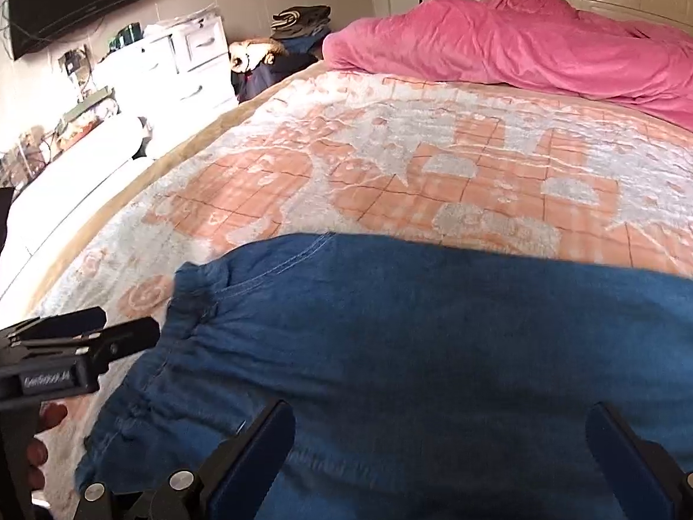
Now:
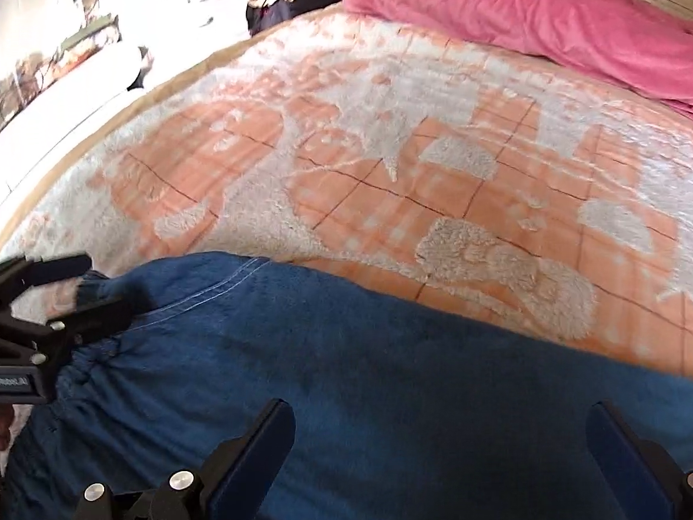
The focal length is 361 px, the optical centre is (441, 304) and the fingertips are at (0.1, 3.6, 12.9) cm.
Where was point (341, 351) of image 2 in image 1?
[394, 280]
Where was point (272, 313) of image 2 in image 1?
[346, 260]
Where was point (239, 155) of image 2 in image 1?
[283, 185]
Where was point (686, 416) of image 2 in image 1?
[638, 290]
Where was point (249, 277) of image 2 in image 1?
[326, 243]
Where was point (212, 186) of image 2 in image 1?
[268, 206]
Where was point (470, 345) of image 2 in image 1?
[479, 265]
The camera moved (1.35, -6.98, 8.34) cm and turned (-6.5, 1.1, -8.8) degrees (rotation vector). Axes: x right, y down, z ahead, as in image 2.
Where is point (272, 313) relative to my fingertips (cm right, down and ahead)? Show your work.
Same point in image 1: (346, 260)
Lens distortion: small
With the camera's turn undone = (346, 260) rotated by (6.5, -1.1, 8.8) degrees = (348, 202)
Shift in y = 202 - 313 = -111 px
Pixels from centre = 202 - 304 = -102 px
Depth = (focal length * move down - pixels from centre * move ahead) / shift = (361 * (-6.98) - (-102) * 8.34) / (-111) = (-2519.78 - (-850.68)) / (-111) = -1669.1 / (-111) = 15.0 cm
Right of the camera ≈ -7.6 cm
Down from the camera ≈ 0.4 cm
From the fingertips = (right, down, depth) - fingertips = (-7.6, 0.4, 15.0) - (0.1, 3.6, 12.9) = (-7.7, -3.2, 2.1) cm
Would closing now pinch that exact spot? no
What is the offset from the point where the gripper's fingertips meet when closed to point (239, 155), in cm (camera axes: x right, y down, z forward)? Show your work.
Same point in image 1: (283, 185)
Lens distortion: too large to triangulate
Depth by eye ≈ 24.6 cm
Right of the camera ≈ -16.8 cm
Down from the camera ≈ -12.4 cm
From the fingertips = (right, down, depth) - fingertips = (-16.8, -12.4, 24.6) - (0.1, 3.6, 12.9) = (-16.9, -16.0, 11.7) cm
Would closing now pinch that exact spot? no
